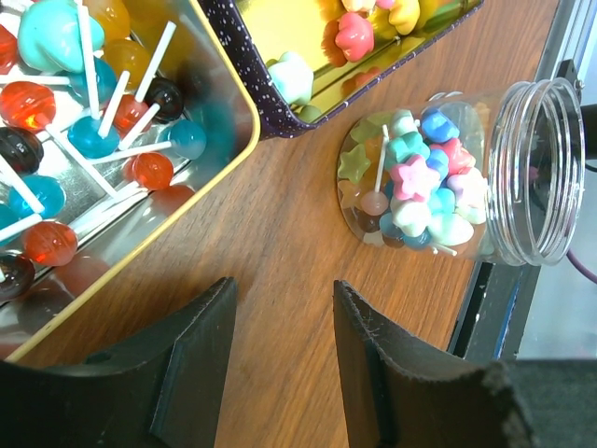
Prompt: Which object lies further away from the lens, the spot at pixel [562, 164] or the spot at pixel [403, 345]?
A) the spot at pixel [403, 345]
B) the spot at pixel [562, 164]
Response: B)

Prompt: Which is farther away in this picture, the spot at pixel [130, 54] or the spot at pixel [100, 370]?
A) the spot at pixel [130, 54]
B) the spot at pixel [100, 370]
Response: A)

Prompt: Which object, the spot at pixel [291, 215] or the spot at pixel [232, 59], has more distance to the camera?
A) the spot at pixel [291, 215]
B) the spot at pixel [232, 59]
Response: A)

